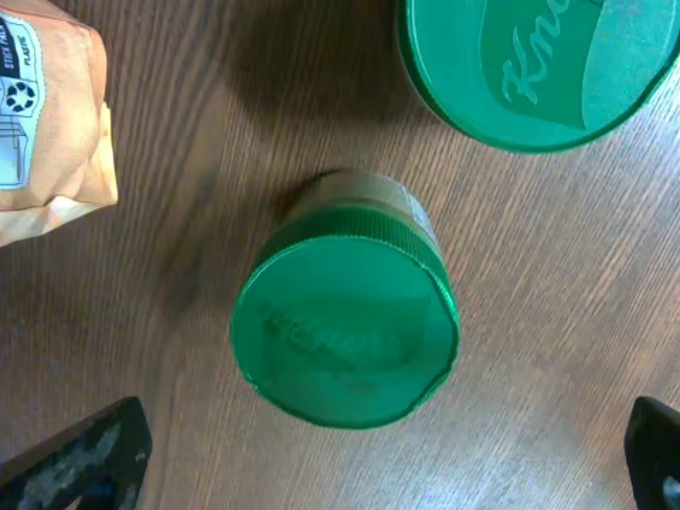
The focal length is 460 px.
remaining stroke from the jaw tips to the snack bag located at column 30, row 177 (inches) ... 3
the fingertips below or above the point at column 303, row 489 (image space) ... above
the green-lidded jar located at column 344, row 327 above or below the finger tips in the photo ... above
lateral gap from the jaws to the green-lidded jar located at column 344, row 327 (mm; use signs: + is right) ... -14
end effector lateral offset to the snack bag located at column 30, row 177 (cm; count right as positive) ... -12
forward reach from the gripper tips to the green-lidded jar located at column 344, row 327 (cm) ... 4
